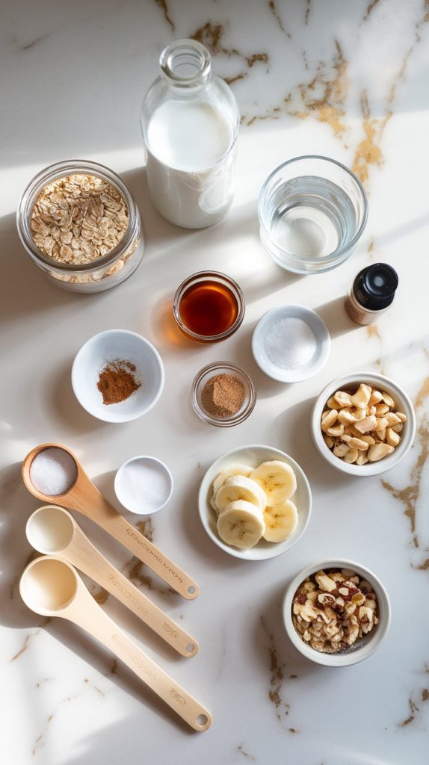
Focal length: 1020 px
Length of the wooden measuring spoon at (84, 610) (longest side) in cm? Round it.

18 cm

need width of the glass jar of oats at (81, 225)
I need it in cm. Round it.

8 cm

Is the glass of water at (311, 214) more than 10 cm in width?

no

